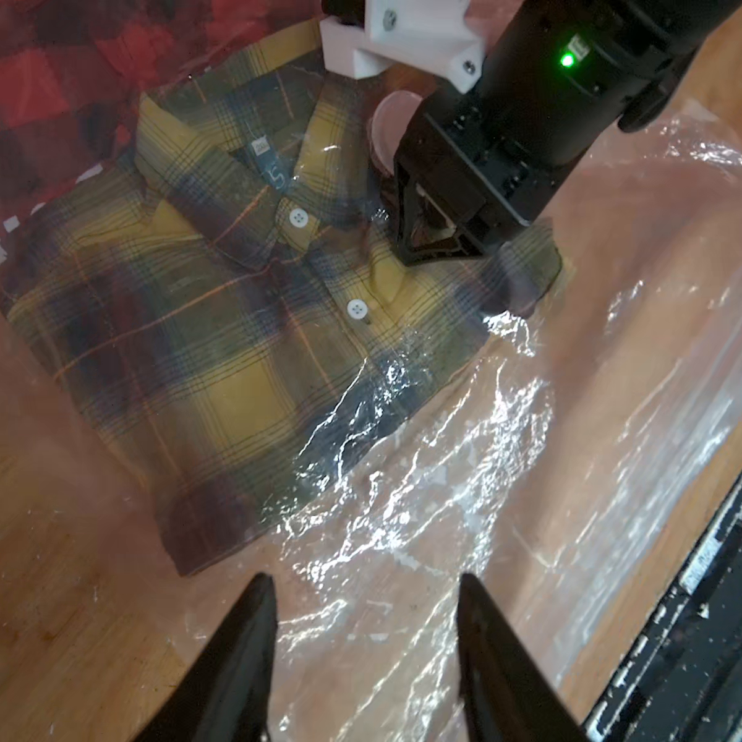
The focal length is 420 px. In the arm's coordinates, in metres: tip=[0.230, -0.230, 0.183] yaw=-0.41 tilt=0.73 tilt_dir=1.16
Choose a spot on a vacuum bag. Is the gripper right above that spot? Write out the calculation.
Vacuum bag: pixel (629, 358)
Where the gripper would land: (359, 522)
Offset right in the image ≈ 0.181 m
Offset up in the image ≈ 0.097 m
Image right, in the arm's axes = (cos(yaw), sin(yaw)) = (cos(-0.41), sin(-0.41)) = (0.917, -0.399)
Image up, in the arm's axes = (-sin(yaw), cos(yaw)) = (0.399, 0.917)
Move = offset right × image right + offset up × image up = 0.181 × (0.917, -0.399) + 0.097 × (0.399, 0.917) = (0.205, 0.017) m
Target = tip + move = (0.230, -0.230) + (0.205, 0.017) = (0.435, -0.213) m
Length of the move = √(0.205² + 0.017²) = 0.206 m
Lined up (within 0.02 m)? 0.206 ≥ 0.02, so no
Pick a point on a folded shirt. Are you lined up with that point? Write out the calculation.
Folded shirt: pixel (222, 321)
Where the gripper would land: (359, 522)
Offset right in the image ≈ -0.081 m
Offset up in the image ≈ 0.108 m
Image right, in the arm's axes = (cos(yaw), sin(yaw)) = (cos(-0.41), sin(-0.41)) = (0.917, -0.399)
Image up, in the arm's axes = (-sin(yaw), cos(yaw)) = (0.399, 0.917)
Move = offset right × image right + offset up × image up = -0.081 × (0.917, -0.399) + 0.108 × (0.399, 0.917) = (-0.031, 0.131) m
Target = tip + move = (0.230, -0.230) + (-0.031, 0.131) = (0.199, -0.099) m
Length of the move = √((-0.031)² + 0.131²) = 0.135 m
Lined up (within 0.02 m)? 0.135 ≥ 0.02, so no
